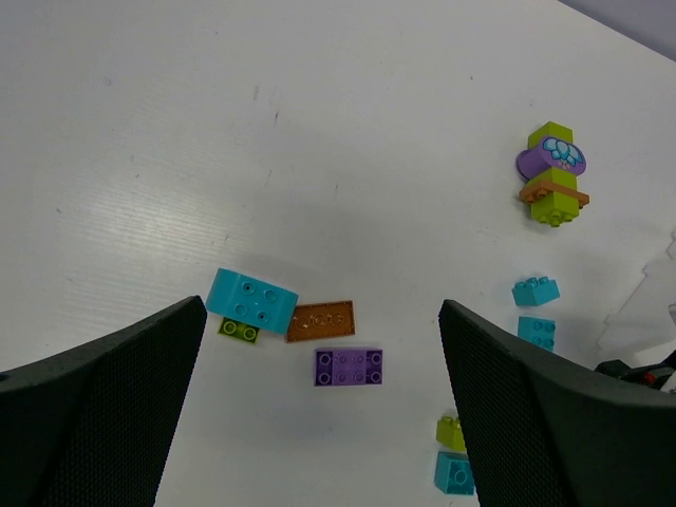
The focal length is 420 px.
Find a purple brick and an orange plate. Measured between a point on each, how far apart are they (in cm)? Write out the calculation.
Purple brick: pixel (339, 367), depth ~ 36.3 cm
Orange plate: pixel (324, 319), depth ~ 37.2 cm
Difference across the image ~ 4.3 cm
Depth difference = 37.2 - 36.3 = 0.9 cm
Total distance = sqrt(difference across the image**2 + depth difference**2) = sqrt(4.3**2 + 0.9**2) = 4.4 cm
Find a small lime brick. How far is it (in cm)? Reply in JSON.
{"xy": [449, 432], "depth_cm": 38.8}
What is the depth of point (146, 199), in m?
0.34
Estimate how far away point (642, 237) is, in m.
0.50
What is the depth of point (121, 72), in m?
0.35
